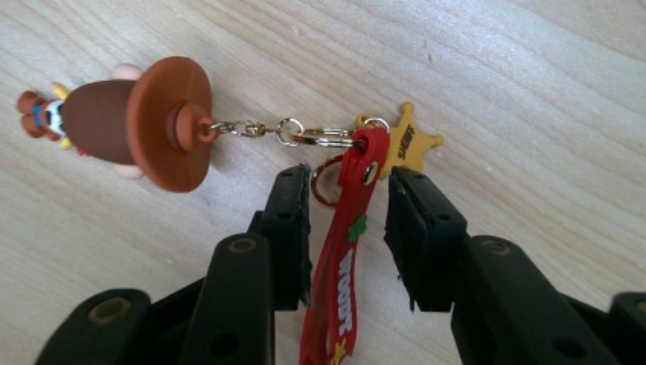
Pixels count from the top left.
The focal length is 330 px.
Measured from the camera, the yellow sheriff star located at (410, 142) is 11.6 cm away.
In the real scene, the point at (259, 111) and the point at (584, 72) are separated by 11.7 cm, point to point.
In camera coordinates, the point at (259, 111) has a depth of 12.1 cm.
Between the point at (425, 227) and the red rubber strap located at (343, 251), the one that lies farther from the camera is the red rubber strap located at (343, 251).
From the lens, the point at (265, 189) is about 12.7 cm away.
From the yellow sheriff star located at (410, 142) to the red rubber strap located at (343, 251) it is 4.4 cm.
